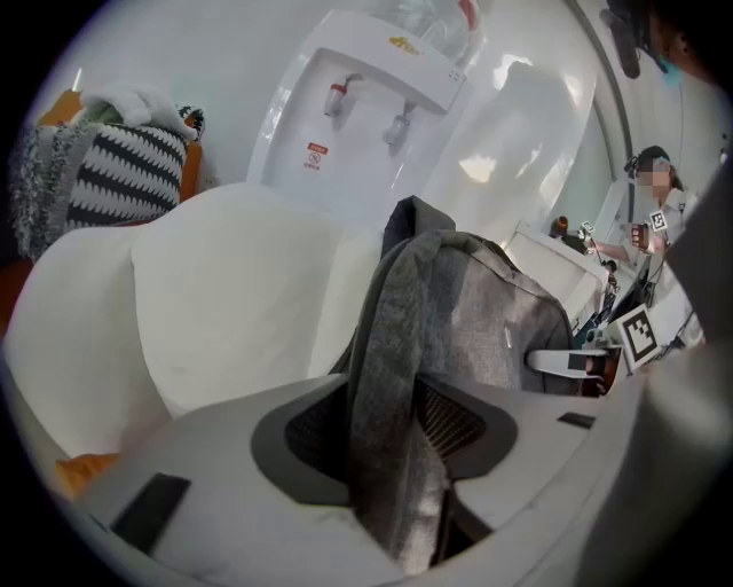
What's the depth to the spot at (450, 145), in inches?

The depth is 18.3in.

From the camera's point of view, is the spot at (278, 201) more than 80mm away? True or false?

True

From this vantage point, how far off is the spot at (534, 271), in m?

It's about 0.614m away.

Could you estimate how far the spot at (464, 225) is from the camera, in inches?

Maybe 25.8in.

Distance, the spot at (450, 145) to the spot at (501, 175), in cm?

Approximately 27.9cm.

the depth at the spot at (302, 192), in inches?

It's roughly 10.4in from the lens.

